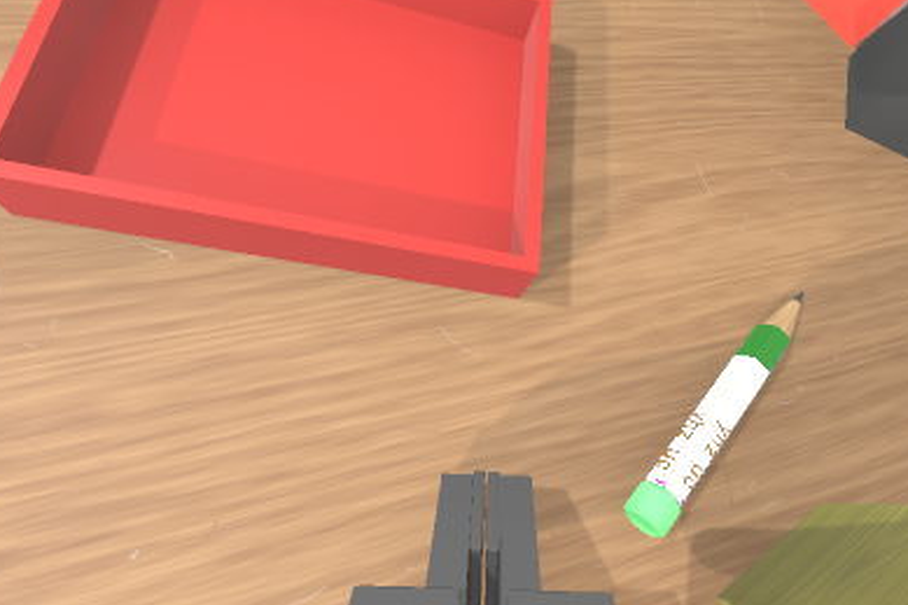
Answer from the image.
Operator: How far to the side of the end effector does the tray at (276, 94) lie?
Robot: 5.5 centimeters left
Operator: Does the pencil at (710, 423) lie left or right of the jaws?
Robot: right
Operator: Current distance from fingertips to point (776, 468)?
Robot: 8.3 centimeters
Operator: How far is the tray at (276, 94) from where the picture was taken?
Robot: 13.6 centimeters
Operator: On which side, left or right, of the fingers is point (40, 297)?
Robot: left
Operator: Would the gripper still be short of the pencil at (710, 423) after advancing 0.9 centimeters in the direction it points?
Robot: yes
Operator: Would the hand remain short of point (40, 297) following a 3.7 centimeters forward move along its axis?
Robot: no
